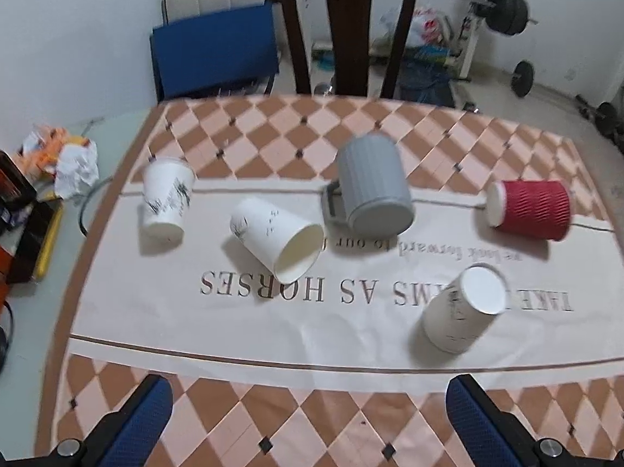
Tell me the width of the white paper cup at (288, 242) in the real world. Answer in meters. No need to be exact.
=> roughly 0.06 m
how long the white paper cup at (288, 242) is? Answer in meters. No need to be exact.
=> roughly 0.11 m
Report the depth value at the red ribbed cup at (530, 208). Answer in meters. No need to be exact.
=> roughly 0.36 m
Camera distance of the white paper cup at (288, 242)? Answer in meters. No need to be exact.
=> roughly 0.33 m
